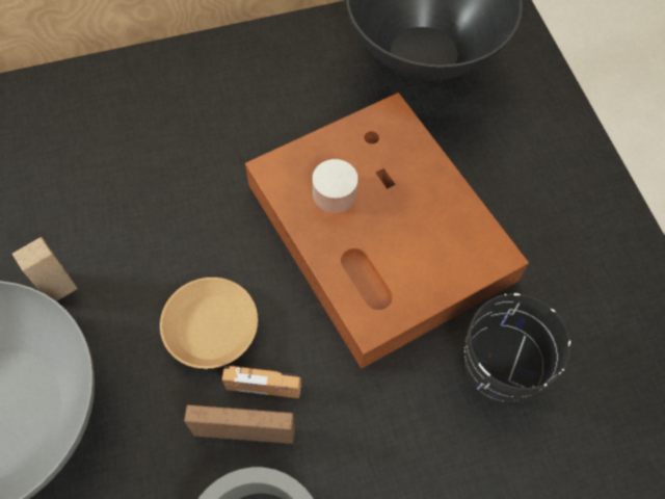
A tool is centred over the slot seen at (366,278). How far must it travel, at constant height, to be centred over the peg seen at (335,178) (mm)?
85 mm
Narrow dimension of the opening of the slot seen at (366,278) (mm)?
23 mm
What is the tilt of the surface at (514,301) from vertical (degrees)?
3°
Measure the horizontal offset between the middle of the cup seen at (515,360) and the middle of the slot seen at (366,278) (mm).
130 mm
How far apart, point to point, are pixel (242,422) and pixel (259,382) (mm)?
43 mm
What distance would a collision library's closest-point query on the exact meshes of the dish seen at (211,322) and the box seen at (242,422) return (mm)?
39 mm
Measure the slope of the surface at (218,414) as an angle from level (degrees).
1°
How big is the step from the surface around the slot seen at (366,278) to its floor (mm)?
10 mm
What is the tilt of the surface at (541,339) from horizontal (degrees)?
82°
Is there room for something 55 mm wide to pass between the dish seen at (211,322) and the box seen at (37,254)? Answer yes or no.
Yes
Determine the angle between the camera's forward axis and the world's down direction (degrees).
27°
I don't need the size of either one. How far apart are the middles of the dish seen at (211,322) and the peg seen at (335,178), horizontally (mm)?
153 mm
